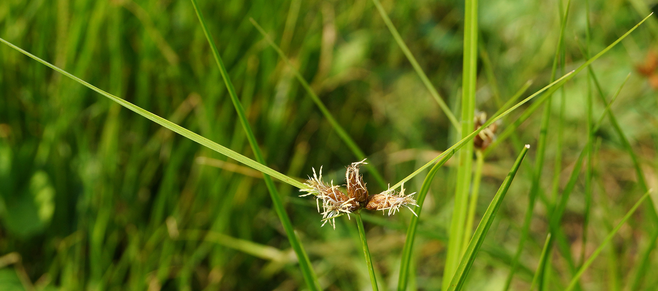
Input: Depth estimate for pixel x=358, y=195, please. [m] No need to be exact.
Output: About 0.14 metres.
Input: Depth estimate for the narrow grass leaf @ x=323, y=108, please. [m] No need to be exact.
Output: About 0.21 metres.
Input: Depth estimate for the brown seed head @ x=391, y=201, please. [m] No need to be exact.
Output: About 0.14 metres.
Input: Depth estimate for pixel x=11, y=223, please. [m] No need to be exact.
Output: About 0.30 metres.
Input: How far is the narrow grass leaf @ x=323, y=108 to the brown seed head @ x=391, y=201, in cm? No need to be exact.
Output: About 8 centimetres.
